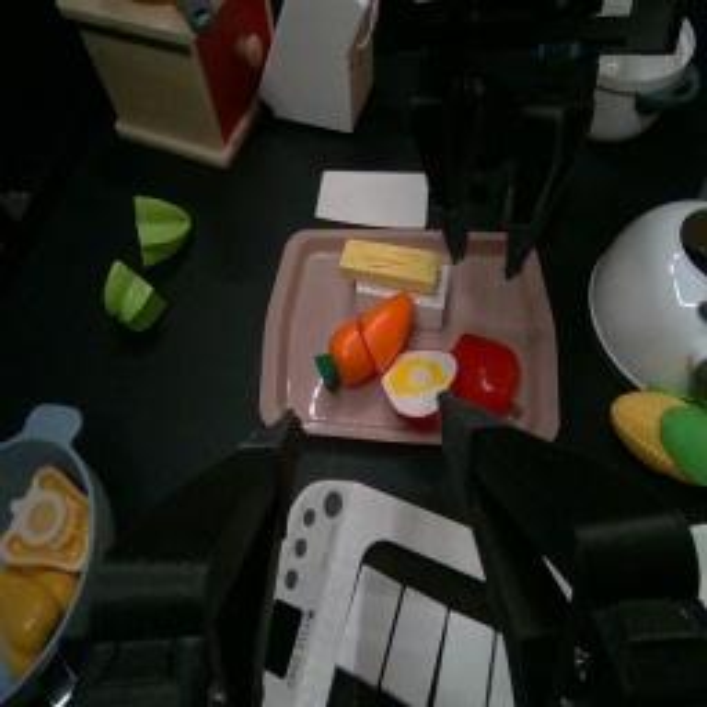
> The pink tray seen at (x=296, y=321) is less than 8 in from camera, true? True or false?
False.
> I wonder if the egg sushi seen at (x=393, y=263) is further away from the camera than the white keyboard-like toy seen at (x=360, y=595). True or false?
True.
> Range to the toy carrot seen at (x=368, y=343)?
34.2 cm.
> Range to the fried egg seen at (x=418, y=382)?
31.9 cm.
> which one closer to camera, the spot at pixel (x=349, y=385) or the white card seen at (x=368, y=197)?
The spot at pixel (x=349, y=385).
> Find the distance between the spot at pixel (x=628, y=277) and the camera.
33.3 cm.
